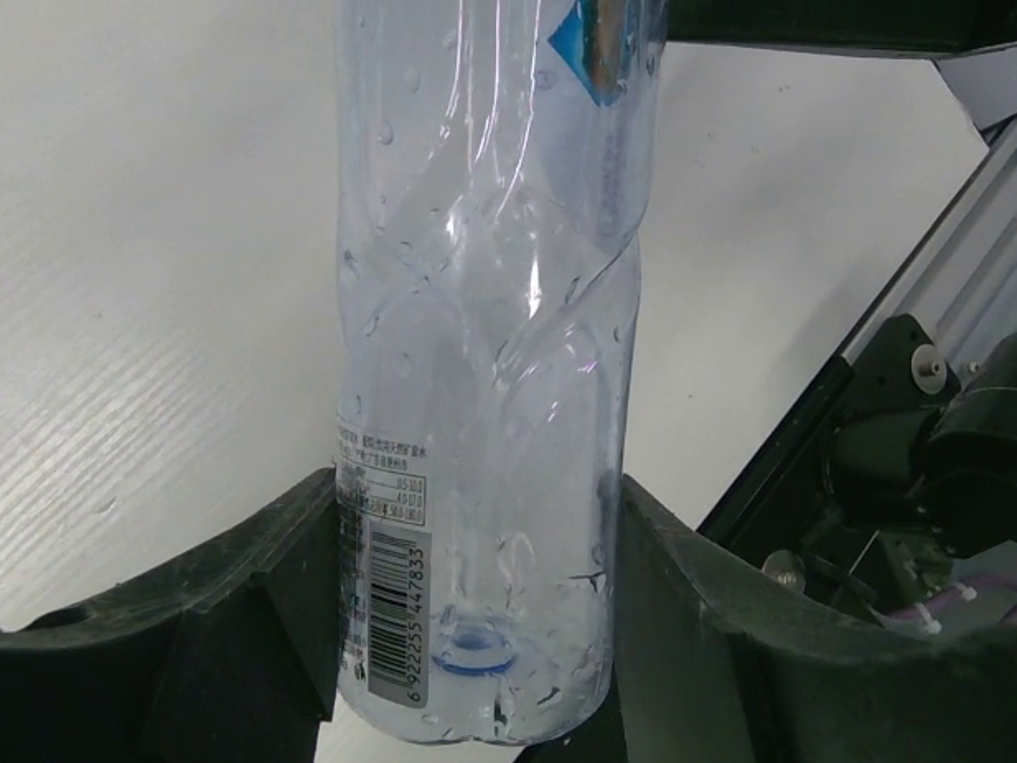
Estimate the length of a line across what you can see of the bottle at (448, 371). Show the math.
True size ≈ 4.6 cm
Opposite edges: (347, 371), (629, 372)
Size in the image = √((629 - 347)² + (372 - 371)²) = 282 px
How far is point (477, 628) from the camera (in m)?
0.114
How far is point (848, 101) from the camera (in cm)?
43.3
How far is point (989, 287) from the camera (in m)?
0.465
